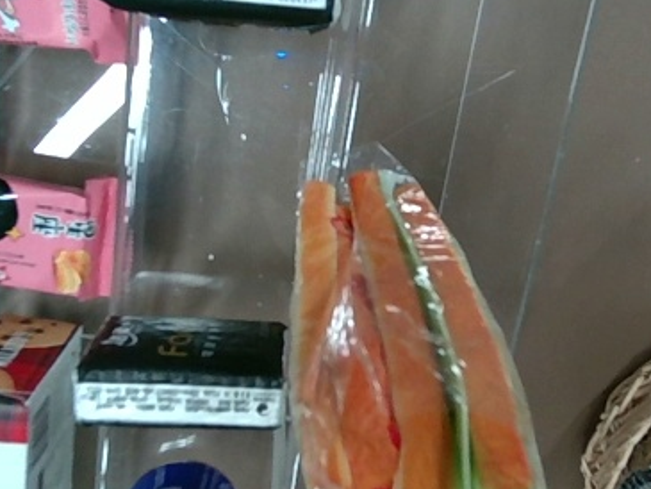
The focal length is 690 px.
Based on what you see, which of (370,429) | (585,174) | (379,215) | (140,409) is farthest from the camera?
(585,174)

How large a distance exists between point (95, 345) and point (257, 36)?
17.7cm

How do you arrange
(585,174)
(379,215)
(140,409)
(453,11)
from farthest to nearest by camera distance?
(585,174)
(453,11)
(140,409)
(379,215)

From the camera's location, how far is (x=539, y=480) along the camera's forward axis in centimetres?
14.0

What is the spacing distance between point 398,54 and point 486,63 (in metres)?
0.047

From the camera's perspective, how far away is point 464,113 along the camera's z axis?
0.372m

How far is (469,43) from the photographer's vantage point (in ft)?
1.188

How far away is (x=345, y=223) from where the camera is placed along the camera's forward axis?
210 millimetres

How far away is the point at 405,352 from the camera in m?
0.163

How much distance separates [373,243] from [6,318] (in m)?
0.242

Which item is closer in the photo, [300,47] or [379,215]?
[379,215]

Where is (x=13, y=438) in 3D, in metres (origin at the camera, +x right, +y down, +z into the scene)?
(-0.127, 0.080, 0.298)

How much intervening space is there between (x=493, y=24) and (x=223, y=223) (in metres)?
0.180

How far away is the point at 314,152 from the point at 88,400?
0.178 m

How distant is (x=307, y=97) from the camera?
36.9 cm

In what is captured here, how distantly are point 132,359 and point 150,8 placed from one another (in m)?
0.123

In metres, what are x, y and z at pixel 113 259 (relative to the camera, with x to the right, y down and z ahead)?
(-0.098, 0.007, 0.338)

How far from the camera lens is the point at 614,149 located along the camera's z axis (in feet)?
1.239

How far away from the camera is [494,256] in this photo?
0.395 meters

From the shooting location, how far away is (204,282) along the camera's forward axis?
39.6 centimetres

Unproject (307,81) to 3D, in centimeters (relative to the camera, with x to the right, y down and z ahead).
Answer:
(-0.8, -8.5, 36.7)

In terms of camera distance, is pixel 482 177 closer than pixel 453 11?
No
